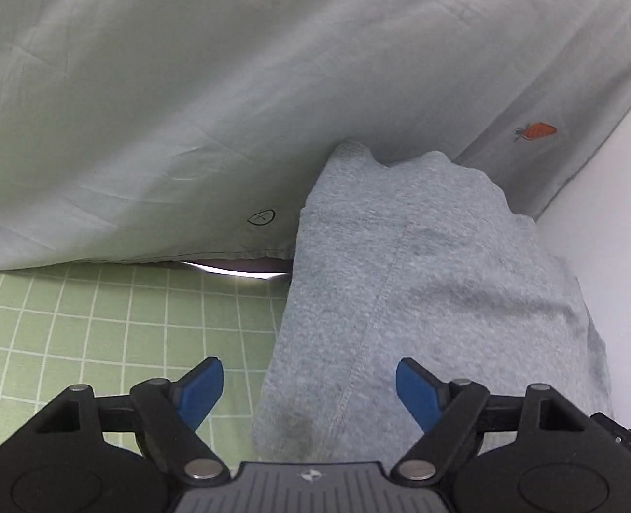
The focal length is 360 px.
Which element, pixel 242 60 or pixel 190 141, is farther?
pixel 190 141

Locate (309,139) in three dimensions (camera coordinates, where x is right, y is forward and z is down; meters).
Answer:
(-0.004, 0.256, -0.086)

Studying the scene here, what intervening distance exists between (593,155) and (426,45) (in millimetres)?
280

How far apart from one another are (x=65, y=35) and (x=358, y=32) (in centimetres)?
19.8

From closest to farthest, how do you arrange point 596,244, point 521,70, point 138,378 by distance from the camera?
point 521,70 → point 138,378 → point 596,244

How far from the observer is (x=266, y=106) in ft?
0.771

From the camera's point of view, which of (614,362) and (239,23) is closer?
(239,23)

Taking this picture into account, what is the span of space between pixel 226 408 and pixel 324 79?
0.900ft

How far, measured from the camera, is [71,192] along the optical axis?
25.7 cm

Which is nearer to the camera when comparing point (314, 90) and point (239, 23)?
point (239, 23)

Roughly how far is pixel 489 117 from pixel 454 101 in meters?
0.047

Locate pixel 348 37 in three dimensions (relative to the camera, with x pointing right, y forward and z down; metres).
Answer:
(0.022, 0.207, -0.146)

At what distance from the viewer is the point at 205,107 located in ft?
0.755

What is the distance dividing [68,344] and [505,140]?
0.451 m

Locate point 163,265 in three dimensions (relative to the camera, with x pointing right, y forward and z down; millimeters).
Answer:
(-169, 378, 9)

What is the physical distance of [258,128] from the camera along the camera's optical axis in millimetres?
246

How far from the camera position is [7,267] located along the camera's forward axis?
0.275m

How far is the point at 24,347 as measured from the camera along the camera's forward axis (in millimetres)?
239

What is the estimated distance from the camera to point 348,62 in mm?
219

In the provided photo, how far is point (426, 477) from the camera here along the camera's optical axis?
0.055 metres

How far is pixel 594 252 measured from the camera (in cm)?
32.7

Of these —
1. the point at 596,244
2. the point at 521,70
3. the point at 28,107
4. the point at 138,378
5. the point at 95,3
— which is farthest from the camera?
the point at 596,244

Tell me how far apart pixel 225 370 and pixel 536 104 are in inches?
15.08
